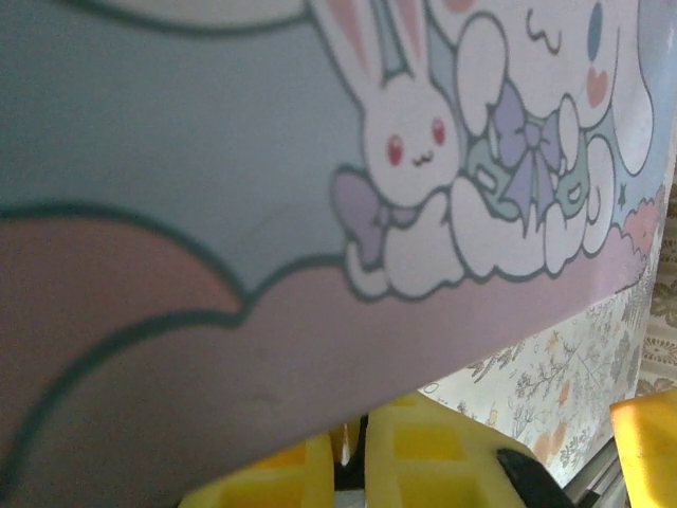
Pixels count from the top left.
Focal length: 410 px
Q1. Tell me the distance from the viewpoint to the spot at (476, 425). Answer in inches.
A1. 2.8 in

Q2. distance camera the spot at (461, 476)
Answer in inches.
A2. 2.3 in

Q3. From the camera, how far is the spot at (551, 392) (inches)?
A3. 12.0 in

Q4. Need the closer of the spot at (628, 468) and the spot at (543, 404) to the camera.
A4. the spot at (628, 468)

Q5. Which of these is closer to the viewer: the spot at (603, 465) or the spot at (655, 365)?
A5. the spot at (603, 465)

